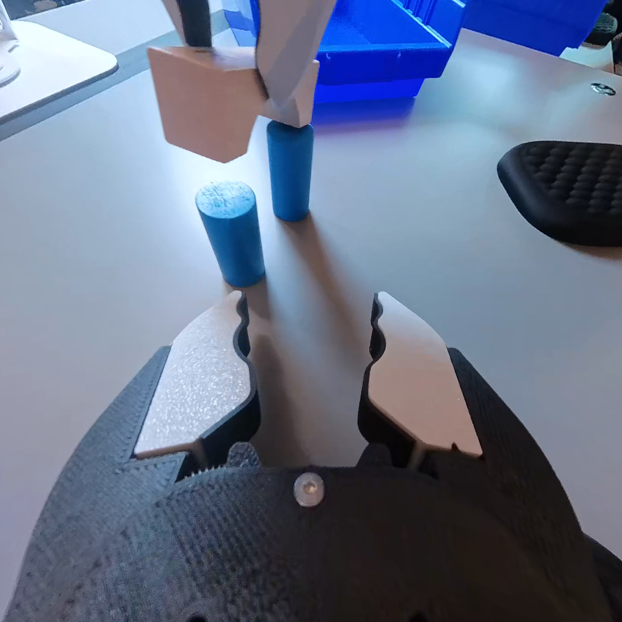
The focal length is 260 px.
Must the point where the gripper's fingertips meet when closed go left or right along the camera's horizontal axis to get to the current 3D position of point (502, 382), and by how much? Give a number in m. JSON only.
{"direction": "right", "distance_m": 0.120}

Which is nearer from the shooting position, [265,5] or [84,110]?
[265,5]

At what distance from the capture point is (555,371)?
16.9cm

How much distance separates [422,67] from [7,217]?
394 millimetres

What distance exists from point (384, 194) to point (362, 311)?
0.404 ft

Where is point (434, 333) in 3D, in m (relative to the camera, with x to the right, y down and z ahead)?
(0.046, 0.008, 0.097)

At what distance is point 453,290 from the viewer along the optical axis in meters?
0.193

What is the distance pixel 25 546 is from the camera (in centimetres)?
11.0

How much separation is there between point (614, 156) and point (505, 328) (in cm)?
24.7

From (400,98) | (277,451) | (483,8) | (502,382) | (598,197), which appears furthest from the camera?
(483,8)

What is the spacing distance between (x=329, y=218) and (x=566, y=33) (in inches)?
25.81

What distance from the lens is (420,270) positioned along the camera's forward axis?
19.9cm

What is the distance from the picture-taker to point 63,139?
22.8cm

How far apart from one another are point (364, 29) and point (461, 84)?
0.549 ft

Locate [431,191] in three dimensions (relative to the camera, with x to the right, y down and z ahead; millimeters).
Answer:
(112, -111, 242)

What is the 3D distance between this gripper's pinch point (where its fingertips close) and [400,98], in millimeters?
321

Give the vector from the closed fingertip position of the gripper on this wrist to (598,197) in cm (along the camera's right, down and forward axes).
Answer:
(24.9, -8.9, 8.1)

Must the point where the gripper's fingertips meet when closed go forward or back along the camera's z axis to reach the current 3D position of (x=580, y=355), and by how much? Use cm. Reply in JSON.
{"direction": "forward", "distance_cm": 3.2}

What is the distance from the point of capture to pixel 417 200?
0.235 metres

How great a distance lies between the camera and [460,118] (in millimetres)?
308

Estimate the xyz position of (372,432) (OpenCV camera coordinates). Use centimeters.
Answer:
(1.7, 3.4, 7.3)

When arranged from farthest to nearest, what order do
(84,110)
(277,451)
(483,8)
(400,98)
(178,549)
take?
(483,8), (400,98), (84,110), (277,451), (178,549)

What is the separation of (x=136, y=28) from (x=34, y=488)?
0.506 meters

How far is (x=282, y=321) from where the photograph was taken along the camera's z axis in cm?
16.9

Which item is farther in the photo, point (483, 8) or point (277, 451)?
point (483, 8)

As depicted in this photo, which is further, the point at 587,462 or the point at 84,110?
the point at 84,110

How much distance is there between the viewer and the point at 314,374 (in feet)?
0.510
